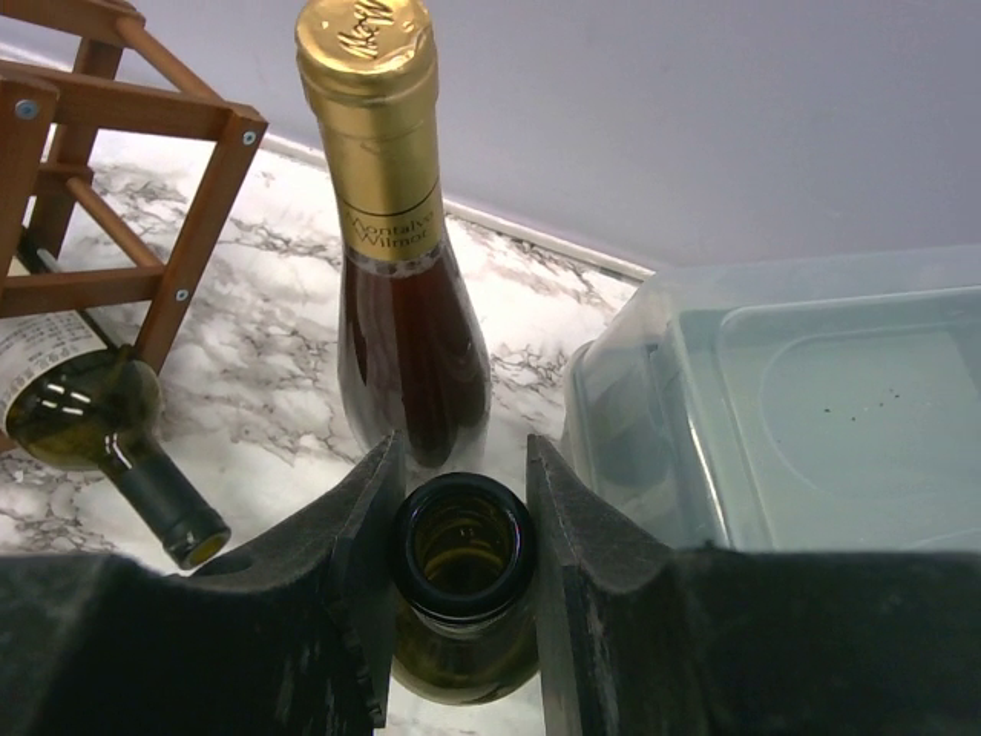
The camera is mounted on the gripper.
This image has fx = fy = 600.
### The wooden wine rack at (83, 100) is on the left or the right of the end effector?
left

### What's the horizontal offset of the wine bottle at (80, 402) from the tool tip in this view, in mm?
left by 208 millimetres

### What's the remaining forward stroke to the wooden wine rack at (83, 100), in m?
0.164 metres

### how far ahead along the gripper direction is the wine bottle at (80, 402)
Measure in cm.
10.7 centimetres

